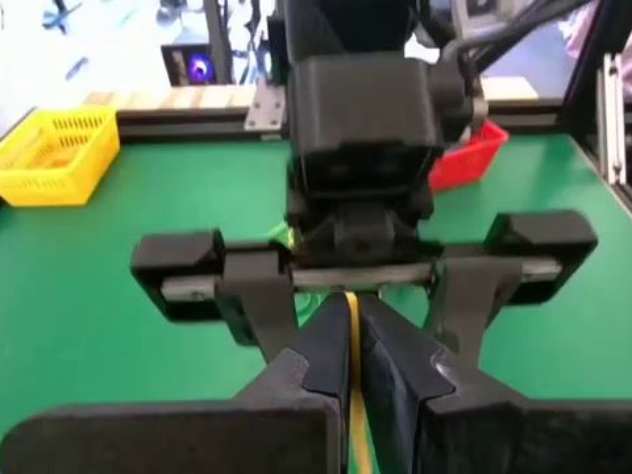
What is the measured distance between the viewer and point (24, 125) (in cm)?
53.6

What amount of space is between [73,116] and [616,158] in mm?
684

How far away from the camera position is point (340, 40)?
0.584 ft

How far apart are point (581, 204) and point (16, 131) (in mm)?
669

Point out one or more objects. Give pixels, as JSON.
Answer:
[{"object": "yellow rubber band", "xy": [356, 356]}]

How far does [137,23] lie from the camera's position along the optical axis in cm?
355.7

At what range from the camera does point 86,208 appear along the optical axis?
19.37 inches

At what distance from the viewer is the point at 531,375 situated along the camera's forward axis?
32.2 centimetres

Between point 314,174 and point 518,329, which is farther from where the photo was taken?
point 518,329

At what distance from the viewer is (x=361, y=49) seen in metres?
0.181

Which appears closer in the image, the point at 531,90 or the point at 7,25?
the point at 531,90

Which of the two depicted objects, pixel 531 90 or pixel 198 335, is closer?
pixel 198 335

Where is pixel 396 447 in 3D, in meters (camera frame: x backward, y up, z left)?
(-0.070, -0.035, -0.013)

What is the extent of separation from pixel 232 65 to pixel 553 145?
1.730 m

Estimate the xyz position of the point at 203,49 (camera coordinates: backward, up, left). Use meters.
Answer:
(-1.922, 0.847, 0.509)

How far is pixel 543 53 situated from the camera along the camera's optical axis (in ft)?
7.835

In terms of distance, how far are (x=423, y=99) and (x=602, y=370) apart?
30.1 centimetres

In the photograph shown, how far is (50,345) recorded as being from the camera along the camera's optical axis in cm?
35.7
